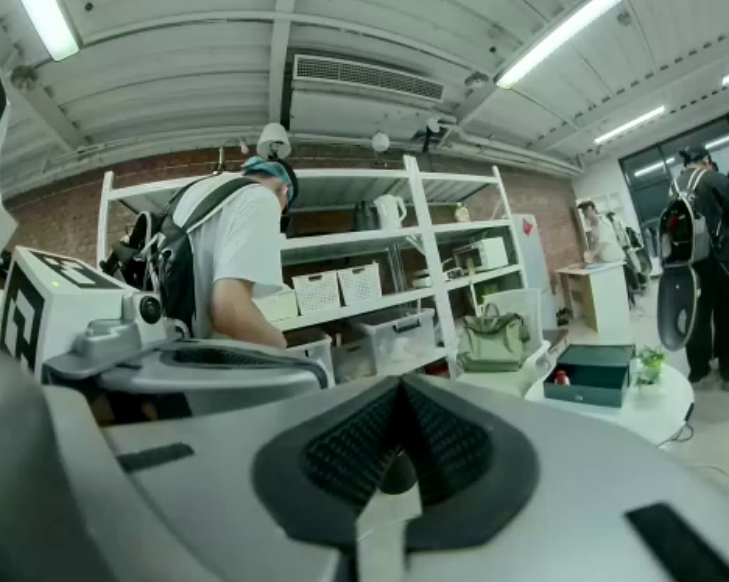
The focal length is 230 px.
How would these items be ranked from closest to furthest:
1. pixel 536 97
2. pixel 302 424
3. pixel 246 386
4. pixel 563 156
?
1. pixel 302 424
2. pixel 246 386
3. pixel 536 97
4. pixel 563 156

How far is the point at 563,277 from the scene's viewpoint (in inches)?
106.28

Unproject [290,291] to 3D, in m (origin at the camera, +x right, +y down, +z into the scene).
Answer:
(-0.399, 0.008, 1.264)

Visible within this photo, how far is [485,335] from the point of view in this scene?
1.428 metres

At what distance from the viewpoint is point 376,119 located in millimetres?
1714

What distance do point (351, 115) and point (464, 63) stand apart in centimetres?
108.1

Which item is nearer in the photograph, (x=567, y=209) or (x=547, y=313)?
(x=547, y=313)

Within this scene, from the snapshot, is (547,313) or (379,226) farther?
(547,313)

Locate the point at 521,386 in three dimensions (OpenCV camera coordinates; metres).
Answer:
(0.787, 0.525, 1.029)

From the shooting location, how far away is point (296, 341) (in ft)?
4.186

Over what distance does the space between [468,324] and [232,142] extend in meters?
2.372

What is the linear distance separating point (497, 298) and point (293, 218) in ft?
5.422

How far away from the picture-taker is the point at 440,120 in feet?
6.164

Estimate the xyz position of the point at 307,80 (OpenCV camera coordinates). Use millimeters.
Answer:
(-442, -1405, 1220)

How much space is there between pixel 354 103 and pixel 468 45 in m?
1.089

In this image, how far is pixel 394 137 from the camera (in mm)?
2019

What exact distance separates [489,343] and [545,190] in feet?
11.507

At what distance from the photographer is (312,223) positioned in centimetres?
186.0

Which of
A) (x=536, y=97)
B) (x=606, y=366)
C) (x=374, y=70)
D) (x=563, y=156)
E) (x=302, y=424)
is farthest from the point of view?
(x=563, y=156)

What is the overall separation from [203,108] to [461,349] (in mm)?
2812

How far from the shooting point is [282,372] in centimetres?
10.9

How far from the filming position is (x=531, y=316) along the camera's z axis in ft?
3.981

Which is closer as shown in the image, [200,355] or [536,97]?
[200,355]
